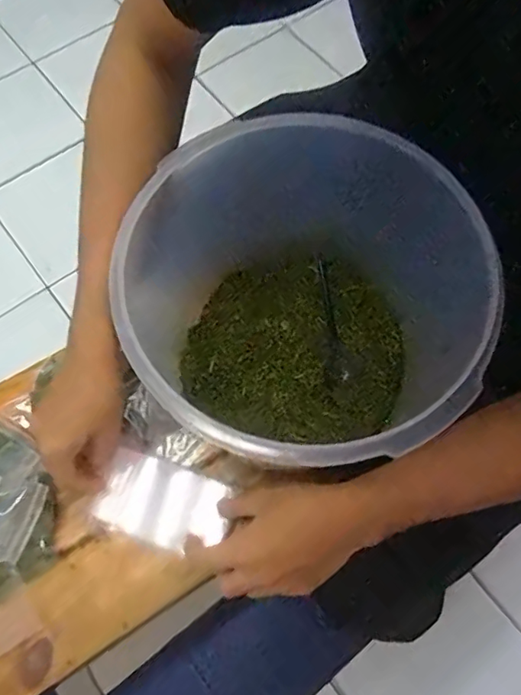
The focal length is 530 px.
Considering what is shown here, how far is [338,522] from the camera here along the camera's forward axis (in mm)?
413

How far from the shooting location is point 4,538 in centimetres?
48.0

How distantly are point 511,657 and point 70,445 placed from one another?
3.090 ft

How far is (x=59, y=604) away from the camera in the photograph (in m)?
0.494

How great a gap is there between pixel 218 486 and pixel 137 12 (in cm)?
40.7

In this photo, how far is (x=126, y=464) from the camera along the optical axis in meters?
0.528

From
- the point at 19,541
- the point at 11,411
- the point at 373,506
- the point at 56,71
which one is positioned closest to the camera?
the point at 373,506

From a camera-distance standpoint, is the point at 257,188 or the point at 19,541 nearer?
the point at 19,541

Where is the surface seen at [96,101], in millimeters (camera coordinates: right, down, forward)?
(-125, -188, 402)

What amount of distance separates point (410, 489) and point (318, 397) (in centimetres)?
15.4

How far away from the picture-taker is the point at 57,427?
44.0 centimetres

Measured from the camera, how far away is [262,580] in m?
0.435

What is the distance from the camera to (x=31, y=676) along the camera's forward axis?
0.469 metres

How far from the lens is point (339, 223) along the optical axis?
554mm

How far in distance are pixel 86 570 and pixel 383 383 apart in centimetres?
34.2

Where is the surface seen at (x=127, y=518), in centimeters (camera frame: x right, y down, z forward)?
(-12.6, 16.3, 50.0)

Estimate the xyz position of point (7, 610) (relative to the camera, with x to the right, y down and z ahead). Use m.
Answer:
(-0.234, 0.243, 0.485)

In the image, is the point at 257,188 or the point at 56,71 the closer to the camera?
the point at 257,188

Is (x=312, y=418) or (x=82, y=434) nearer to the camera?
(x=82, y=434)

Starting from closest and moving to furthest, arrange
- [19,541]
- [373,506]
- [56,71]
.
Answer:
[373,506], [19,541], [56,71]

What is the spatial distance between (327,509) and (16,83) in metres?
1.437

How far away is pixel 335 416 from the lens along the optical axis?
1.714 ft

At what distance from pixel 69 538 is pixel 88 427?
0.150 m
